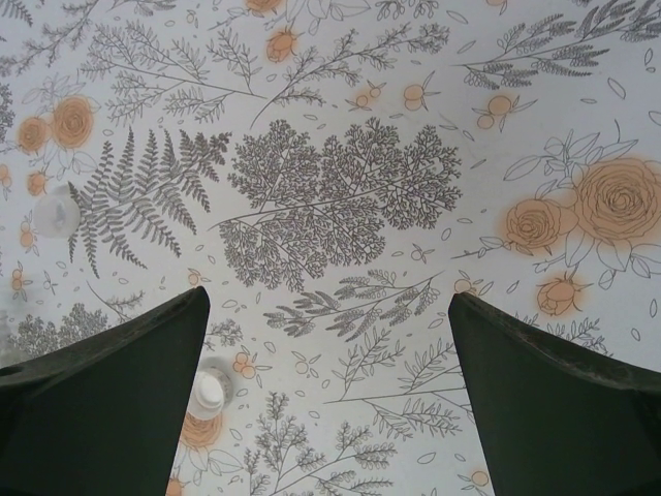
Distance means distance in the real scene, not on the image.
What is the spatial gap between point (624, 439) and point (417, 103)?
0.206m

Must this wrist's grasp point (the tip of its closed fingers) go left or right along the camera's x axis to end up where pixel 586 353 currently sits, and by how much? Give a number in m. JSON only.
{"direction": "right", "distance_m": 0.057}

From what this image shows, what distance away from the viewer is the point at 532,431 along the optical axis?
87 mm

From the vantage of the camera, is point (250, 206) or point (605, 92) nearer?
point (605, 92)

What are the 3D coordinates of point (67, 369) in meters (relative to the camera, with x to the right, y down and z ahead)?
(-0.049, 0.023, 0.075)

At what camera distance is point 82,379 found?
0.245ft

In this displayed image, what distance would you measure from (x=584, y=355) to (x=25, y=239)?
1.239ft

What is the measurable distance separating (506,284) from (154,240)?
229 millimetres

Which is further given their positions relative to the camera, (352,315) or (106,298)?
(106,298)

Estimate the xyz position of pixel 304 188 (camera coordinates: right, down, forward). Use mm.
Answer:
(-18, -36, 252)

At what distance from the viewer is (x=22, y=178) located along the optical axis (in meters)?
0.320

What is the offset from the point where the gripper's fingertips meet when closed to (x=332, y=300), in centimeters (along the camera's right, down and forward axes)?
(0.1, 1.3, 9.7)

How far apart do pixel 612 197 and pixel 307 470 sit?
23.1cm

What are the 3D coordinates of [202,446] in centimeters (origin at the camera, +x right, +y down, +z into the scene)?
(-8.6, 13.4, 26.9)

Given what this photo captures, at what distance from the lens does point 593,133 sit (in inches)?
8.18

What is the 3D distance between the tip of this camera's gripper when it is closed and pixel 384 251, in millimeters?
95

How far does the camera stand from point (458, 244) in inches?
8.89

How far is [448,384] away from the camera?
0.226 metres

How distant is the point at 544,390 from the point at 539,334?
0.021 metres

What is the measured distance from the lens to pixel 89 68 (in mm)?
303

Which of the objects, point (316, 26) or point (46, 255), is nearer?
point (316, 26)

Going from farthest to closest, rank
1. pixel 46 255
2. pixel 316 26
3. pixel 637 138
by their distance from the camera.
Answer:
pixel 46 255, pixel 316 26, pixel 637 138

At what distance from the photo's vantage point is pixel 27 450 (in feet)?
0.205

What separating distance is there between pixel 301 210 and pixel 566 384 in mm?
194

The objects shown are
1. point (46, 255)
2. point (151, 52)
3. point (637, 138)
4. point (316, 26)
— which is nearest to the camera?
point (637, 138)

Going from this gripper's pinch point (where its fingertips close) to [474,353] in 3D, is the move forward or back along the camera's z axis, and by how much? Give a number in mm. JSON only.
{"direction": "back", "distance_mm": 26}

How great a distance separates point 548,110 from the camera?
0.701 ft
